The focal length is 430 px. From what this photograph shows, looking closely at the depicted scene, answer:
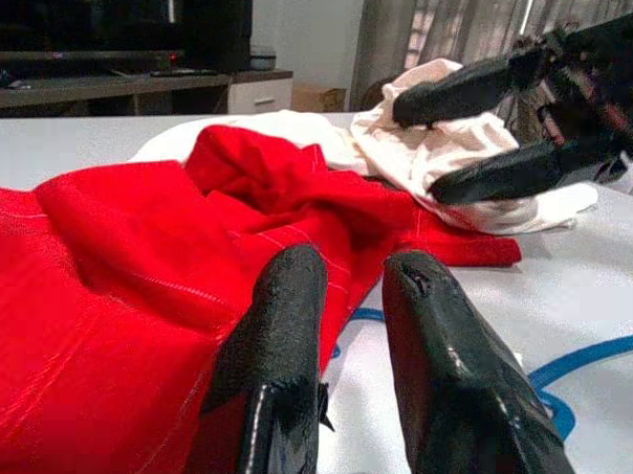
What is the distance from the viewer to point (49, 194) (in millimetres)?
157

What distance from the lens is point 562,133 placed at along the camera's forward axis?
7.40 inches

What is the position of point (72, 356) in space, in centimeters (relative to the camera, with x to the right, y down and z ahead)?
(-5.1, 2.5, 8.7)

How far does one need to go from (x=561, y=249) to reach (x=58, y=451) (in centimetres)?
37.0

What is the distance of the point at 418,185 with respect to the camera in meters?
0.375

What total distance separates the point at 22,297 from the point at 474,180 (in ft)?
0.559

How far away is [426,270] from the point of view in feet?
0.277

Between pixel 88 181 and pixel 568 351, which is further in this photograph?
pixel 568 351

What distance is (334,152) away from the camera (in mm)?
453

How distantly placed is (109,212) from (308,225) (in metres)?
0.114

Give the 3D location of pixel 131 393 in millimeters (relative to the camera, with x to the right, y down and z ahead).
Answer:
(-40, 34, 89)

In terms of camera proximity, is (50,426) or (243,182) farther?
(243,182)

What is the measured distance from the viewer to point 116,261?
0.412 ft

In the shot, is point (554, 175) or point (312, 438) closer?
point (312, 438)

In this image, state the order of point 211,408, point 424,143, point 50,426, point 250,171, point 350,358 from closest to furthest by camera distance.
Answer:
1. point 211,408
2. point 50,426
3. point 350,358
4. point 250,171
5. point 424,143

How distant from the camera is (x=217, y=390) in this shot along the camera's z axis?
0.207 ft

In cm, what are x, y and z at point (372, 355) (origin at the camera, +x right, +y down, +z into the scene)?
(2.8, 5.9, 21.0)

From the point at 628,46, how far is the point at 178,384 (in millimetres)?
218

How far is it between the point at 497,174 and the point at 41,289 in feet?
0.566

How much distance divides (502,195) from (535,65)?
0.071 metres

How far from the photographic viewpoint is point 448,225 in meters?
0.353

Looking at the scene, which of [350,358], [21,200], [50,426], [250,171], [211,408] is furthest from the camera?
[250,171]

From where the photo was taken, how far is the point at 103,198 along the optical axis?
0.160m
